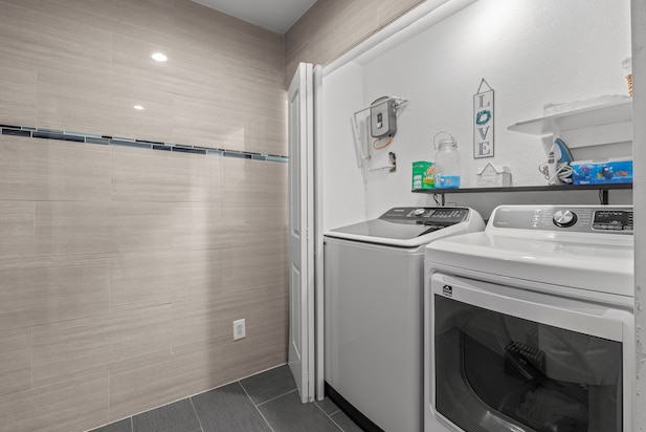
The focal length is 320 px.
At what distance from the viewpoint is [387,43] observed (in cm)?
205

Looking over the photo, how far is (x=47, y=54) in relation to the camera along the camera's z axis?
1.60 metres

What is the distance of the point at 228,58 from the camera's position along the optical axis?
2.17 metres

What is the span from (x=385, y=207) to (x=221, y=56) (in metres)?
1.52

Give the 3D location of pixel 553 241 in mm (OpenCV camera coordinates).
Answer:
(813, 90, 1137)

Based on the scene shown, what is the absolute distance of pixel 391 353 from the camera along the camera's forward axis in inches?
55.5

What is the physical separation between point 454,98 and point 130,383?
2.46 m

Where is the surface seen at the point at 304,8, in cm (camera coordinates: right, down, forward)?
(-13, -142, 218)

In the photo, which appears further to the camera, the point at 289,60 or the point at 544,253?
the point at 289,60

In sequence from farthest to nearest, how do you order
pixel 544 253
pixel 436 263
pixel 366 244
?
1. pixel 366 244
2. pixel 436 263
3. pixel 544 253

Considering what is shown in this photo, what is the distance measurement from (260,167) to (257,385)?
1489 millimetres

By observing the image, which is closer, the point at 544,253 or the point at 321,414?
the point at 544,253

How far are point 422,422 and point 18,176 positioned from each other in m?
2.18

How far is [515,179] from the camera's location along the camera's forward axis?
1.55 metres

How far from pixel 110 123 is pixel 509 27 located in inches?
84.1

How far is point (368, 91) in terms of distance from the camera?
2.38 m

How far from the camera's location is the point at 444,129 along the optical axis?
1.87 m

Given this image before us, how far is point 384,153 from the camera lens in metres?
2.24

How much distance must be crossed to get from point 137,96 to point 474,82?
1897mm

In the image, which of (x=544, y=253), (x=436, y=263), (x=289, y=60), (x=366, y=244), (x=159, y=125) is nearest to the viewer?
(x=544, y=253)

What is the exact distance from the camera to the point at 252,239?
2.27 m

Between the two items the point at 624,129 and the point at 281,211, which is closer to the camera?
the point at 624,129

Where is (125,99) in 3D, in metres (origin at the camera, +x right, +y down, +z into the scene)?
(-1.13, -0.67, 1.80)
